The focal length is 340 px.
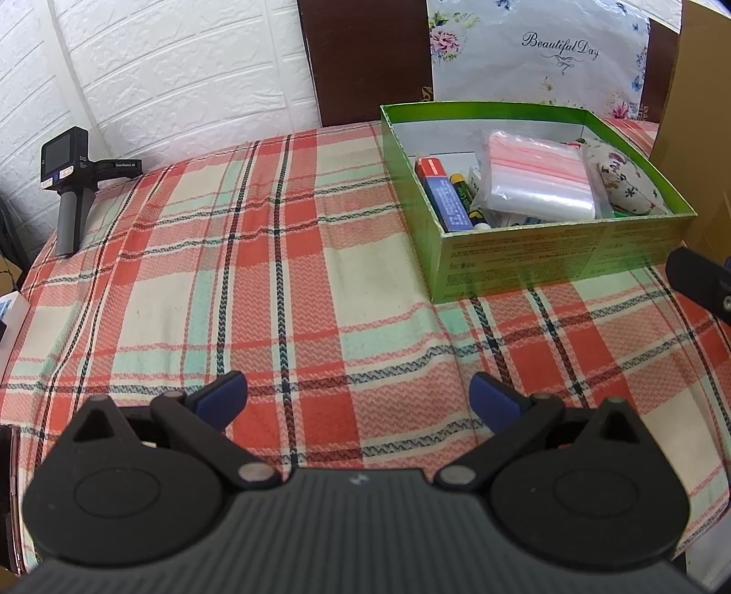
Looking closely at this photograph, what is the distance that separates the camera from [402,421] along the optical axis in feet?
0.645

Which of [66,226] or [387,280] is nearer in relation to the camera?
[387,280]

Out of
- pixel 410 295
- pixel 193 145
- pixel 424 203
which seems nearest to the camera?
pixel 424 203

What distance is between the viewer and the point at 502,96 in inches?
17.04

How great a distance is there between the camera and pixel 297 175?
0.372m

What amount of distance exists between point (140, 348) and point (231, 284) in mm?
99

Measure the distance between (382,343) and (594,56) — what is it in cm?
59.8

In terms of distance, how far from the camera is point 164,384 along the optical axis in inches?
8.91

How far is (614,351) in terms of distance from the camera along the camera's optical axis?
0.652 feet

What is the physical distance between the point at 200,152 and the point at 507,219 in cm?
46.7

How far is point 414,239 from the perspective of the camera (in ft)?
0.898

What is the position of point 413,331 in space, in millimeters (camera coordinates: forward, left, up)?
(230, -39, -21)

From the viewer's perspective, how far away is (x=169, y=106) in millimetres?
400

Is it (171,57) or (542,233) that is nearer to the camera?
(542,233)

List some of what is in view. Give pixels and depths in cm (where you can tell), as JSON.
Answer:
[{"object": "plaid cloth", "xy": [256, 283], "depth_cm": 27.7}, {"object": "grip", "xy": [69, 183]}]

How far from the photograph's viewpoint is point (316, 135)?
17.15 inches

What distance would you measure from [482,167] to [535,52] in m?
0.343

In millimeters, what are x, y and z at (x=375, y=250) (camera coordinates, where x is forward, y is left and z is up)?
(282, -16, 41)
